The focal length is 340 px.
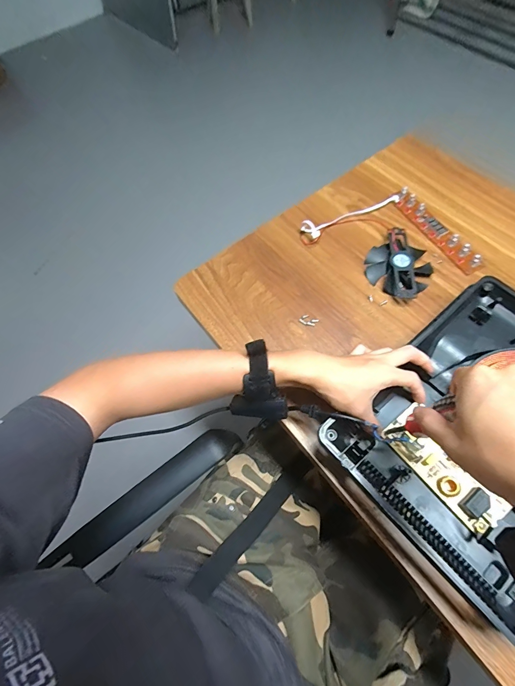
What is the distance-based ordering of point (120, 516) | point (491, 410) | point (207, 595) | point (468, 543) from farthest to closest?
1. point (120, 516)
2. point (207, 595)
3. point (468, 543)
4. point (491, 410)

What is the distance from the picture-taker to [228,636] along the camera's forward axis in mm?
418

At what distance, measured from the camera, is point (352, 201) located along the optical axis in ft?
2.085

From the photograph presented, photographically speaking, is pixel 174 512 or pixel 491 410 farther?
pixel 174 512

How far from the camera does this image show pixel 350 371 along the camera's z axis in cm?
38.2

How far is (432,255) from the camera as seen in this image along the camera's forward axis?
55.9 centimetres

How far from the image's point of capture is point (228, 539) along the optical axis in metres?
0.503

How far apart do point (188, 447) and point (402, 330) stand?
37.9cm

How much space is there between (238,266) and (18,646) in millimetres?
499

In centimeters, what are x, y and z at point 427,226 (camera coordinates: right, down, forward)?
(29.6, -20.4, 58.7)

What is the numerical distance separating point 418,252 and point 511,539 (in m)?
0.447

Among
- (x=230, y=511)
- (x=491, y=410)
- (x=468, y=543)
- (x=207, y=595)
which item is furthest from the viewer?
(x=230, y=511)

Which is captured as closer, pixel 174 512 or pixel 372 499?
pixel 372 499

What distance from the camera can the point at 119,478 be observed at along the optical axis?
506 millimetres

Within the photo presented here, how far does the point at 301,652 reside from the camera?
1.504 ft

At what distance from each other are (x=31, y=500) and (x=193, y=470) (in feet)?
0.887

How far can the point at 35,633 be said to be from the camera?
218 mm

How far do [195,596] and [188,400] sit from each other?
0.278 m

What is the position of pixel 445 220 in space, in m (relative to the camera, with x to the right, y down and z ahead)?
(0.328, -0.213, 0.587)

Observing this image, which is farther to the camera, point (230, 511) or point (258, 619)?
point (230, 511)

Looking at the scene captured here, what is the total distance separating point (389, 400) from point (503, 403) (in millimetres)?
237

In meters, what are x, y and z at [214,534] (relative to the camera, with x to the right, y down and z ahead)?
(-0.065, 0.290, 0.510)

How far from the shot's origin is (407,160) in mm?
669
